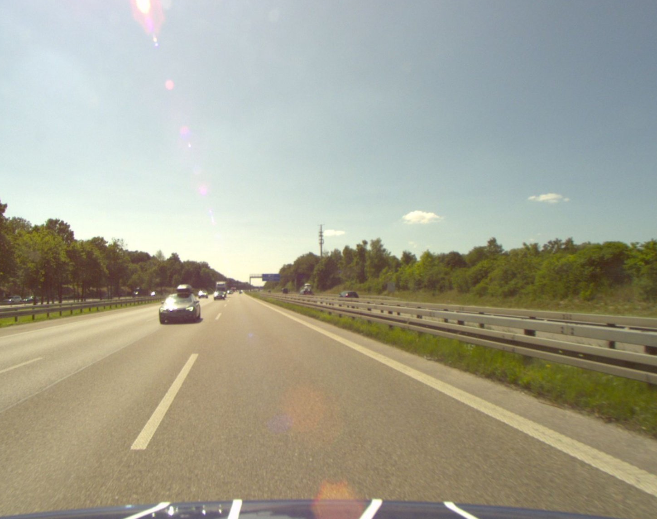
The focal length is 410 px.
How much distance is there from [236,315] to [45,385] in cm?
1852

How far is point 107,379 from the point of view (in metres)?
6.97

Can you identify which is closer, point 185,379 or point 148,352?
point 185,379

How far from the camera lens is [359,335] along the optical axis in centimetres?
1355

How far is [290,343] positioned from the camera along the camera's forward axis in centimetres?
1220

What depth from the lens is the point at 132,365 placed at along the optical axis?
838 centimetres

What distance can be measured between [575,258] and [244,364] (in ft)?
148

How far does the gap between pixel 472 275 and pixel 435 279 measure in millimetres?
9180

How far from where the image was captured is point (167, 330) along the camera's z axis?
632 inches

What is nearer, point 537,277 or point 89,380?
point 89,380

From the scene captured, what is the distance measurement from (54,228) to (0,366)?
179 ft

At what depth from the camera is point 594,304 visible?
1634 inches

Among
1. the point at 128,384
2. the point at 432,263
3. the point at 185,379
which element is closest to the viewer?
the point at 128,384

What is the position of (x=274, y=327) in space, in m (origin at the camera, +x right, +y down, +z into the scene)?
(-2.42, 2.89, 17.15)

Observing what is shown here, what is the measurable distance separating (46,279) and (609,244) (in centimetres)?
6178

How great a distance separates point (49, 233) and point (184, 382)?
53.4 meters

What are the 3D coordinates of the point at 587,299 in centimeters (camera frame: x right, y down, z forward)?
(2227, 389, 4319)

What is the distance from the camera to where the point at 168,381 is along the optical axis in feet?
22.9

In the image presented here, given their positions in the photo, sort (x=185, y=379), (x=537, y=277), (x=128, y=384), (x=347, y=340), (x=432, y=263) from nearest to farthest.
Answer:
(x=128, y=384), (x=185, y=379), (x=347, y=340), (x=537, y=277), (x=432, y=263)

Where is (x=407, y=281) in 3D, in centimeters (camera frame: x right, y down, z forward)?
(1371, 443, 8406)

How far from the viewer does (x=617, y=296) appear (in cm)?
4071

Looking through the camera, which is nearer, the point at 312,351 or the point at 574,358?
the point at 574,358

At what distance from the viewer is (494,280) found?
193ft
